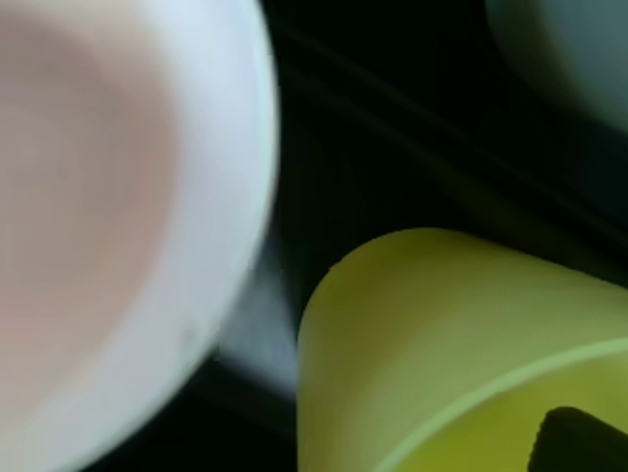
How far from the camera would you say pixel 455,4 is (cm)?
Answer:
Its depth is about 15.2 cm.
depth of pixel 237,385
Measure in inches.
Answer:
Its depth is about 6.6 in.
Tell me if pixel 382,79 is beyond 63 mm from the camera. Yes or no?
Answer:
Yes
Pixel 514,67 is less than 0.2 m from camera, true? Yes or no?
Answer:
Yes
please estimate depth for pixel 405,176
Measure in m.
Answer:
0.161 m or so.
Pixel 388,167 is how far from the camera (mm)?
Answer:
The camera is 160 mm from pixel 388,167.
